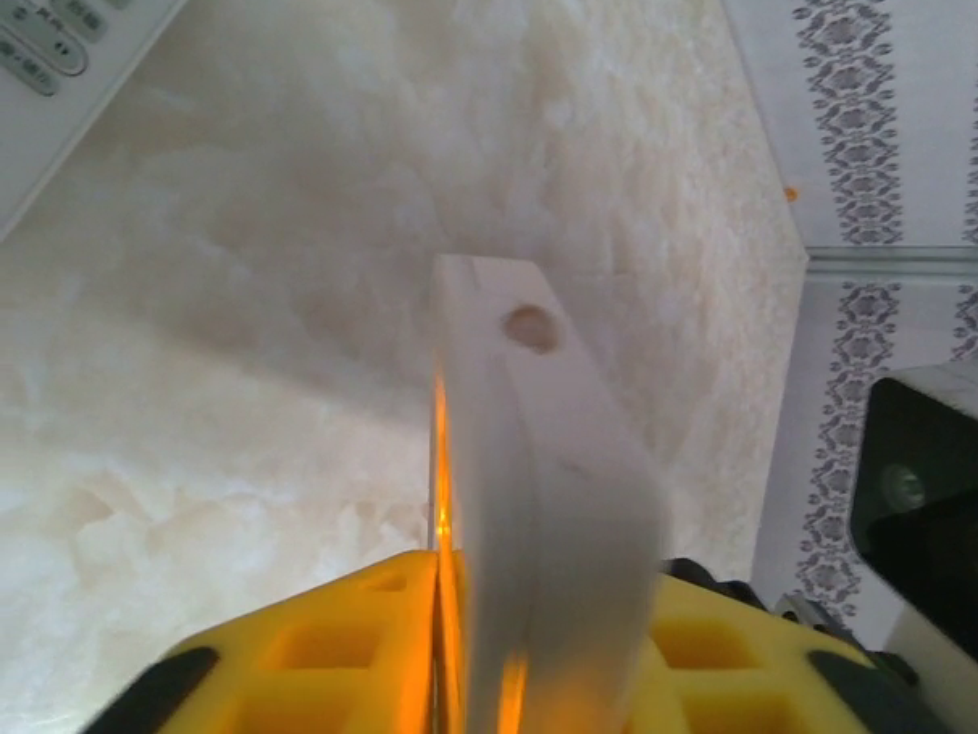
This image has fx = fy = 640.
the white remote at pixel column 81, row 20 side-to-side offset from the jaws (inches) = 3.6 left
up-down alignment to the white remote at pixel column 81, row 20, tool frame (inches) = 3.0 up
remaining stroke from the jaw tips to the white remote at pixel column 81, row 20 (inches) = 3.2
